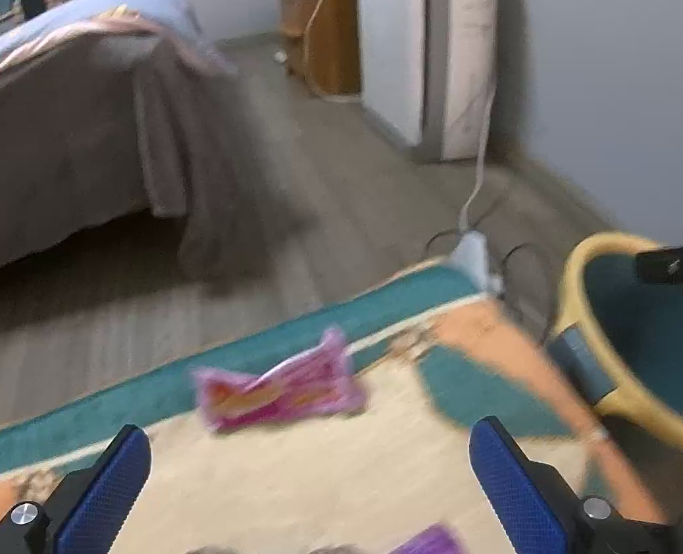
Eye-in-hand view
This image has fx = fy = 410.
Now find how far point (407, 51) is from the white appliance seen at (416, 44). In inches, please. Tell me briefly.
1.7 inches or so.
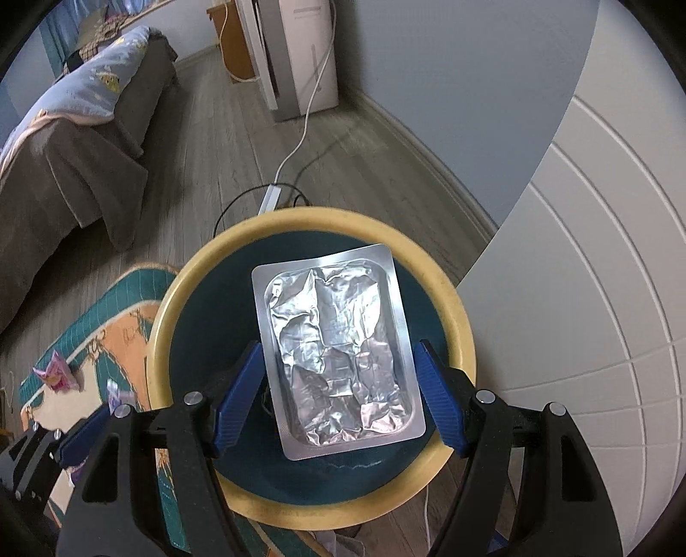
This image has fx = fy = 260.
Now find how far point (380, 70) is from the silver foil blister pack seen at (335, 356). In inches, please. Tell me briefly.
29.0 inches or so.
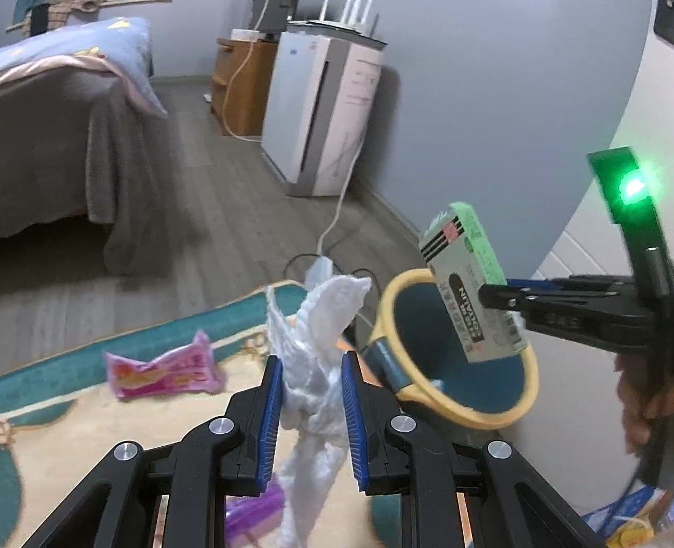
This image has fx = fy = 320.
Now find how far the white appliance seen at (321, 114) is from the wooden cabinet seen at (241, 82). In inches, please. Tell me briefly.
25.9 inches or so.
